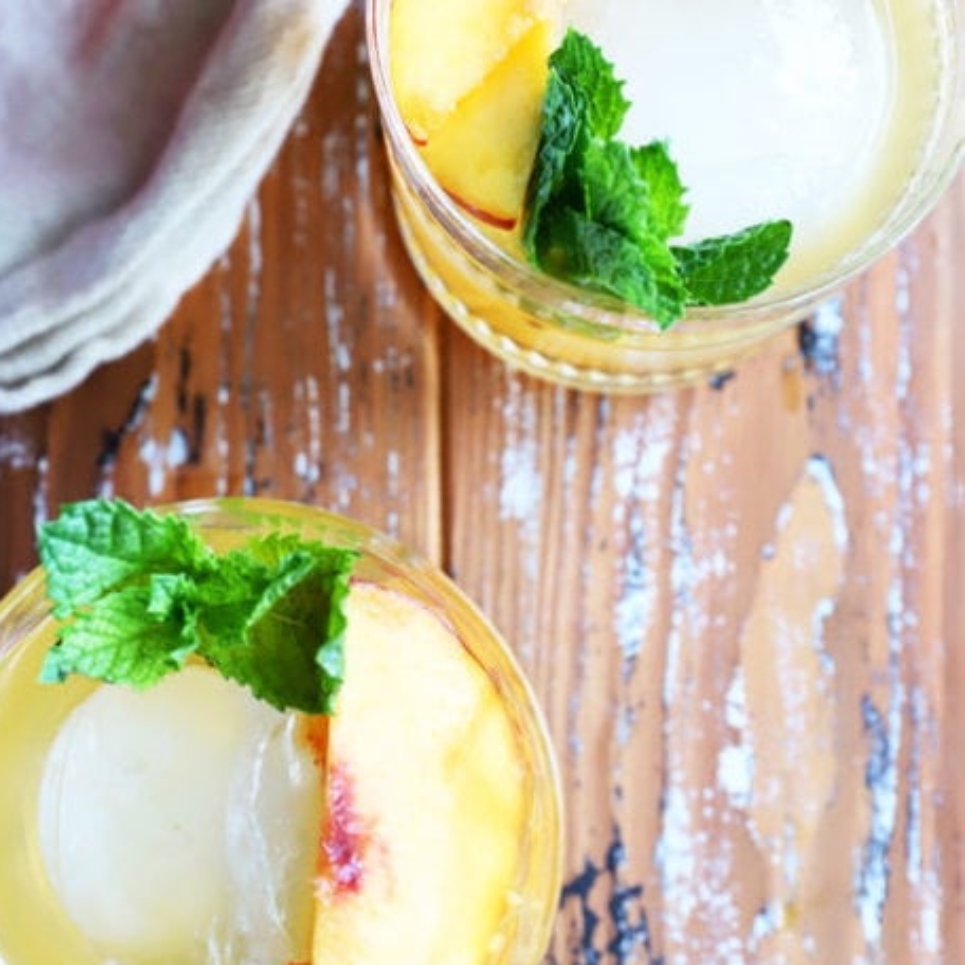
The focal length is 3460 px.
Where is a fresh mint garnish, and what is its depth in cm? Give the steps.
Location: (193, 604)
Edges: (45, 574), (341, 633)
Span in the image = sqrt((341 - 45)^2 + (633 - 574)^2) = 302 px
Physical span: about 3.9 cm
Depth = focal length * physical span / span in the image = 3460 * 3.9 / 302 = 44.7 cm
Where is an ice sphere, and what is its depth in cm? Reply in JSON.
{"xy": [748, 62], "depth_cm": 46.1}
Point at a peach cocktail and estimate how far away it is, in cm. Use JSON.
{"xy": [238, 830], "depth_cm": 45.7}
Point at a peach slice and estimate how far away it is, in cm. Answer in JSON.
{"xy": [407, 839], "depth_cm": 44.6}
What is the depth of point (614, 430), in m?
0.501
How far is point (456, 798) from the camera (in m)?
0.452
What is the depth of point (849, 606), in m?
0.499
